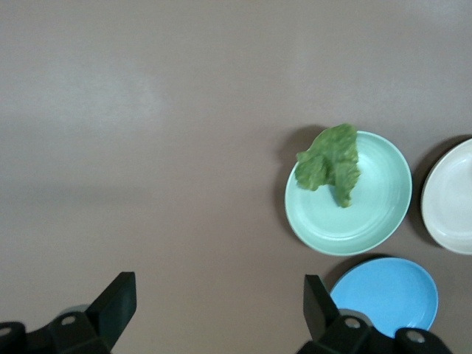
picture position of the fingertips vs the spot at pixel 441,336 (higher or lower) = higher
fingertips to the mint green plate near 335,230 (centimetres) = 34.5
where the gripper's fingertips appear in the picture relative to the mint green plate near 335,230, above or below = below
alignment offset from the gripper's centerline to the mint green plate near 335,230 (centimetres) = 16.7 right, 4.6 down
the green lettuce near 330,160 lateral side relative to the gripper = right
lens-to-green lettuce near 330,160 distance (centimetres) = 42.5
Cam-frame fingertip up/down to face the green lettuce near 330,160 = up
